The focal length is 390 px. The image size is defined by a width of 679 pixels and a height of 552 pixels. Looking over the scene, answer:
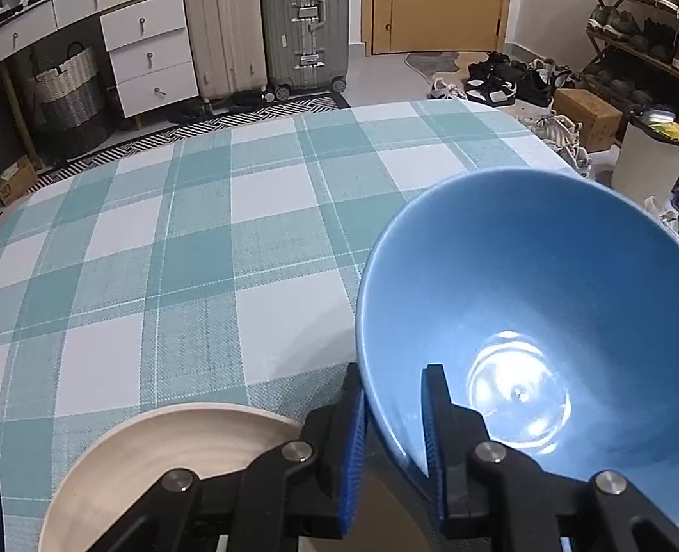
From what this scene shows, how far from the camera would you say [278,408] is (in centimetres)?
28.4

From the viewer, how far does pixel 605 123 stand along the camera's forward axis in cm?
148.5

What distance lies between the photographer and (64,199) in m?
0.512

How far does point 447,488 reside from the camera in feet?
0.218

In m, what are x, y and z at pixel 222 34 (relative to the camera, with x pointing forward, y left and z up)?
(1.661, 0.639, 1.207)

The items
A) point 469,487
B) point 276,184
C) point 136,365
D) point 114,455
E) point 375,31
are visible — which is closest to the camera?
point 469,487

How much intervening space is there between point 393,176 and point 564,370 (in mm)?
351

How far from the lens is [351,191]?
458 millimetres

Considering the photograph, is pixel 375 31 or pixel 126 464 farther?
pixel 375 31

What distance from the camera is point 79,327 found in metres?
0.346

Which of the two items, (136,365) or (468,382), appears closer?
(468,382)

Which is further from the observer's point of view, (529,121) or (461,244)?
(529,121)

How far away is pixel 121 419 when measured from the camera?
0.914 feet

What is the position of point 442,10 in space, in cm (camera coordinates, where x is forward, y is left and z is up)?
(246.4, -72.6, 207.4)

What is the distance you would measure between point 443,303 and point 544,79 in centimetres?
241.7

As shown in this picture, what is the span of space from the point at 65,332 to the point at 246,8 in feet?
6.180

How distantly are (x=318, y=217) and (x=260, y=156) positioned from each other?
16.7 cm

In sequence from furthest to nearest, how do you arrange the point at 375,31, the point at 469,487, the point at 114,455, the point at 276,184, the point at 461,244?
1. the point at 375,31
2. the point at 276,184
3. the point at 114,455
4. the point at 461,244
5. the point at 469,487

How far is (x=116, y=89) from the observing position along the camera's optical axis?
169.9 cm

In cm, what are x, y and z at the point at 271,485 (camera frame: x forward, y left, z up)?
(6.7, 1.4, -4.0)

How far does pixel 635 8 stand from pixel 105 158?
302.9 cm

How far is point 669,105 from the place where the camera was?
50.87 inches

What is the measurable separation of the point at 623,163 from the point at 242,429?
1765mm
